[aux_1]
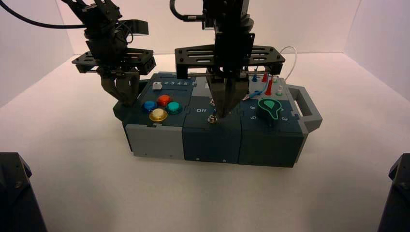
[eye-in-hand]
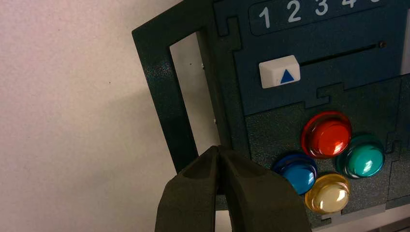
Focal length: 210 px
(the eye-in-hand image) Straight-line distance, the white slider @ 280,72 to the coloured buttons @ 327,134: 5.0 centimeters.
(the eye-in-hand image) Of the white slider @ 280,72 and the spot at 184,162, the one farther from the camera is the spot at 184,162.
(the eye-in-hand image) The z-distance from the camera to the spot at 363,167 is 13.2 centimeters.
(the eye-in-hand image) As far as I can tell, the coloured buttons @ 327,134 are 12.3 centimeters from the camera.
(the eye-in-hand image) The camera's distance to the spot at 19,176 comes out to 21.3 centimeters.
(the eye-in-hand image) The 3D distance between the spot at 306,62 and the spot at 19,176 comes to 28.0 centimeters.
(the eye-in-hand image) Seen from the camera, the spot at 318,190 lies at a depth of 14.1 centimeters.
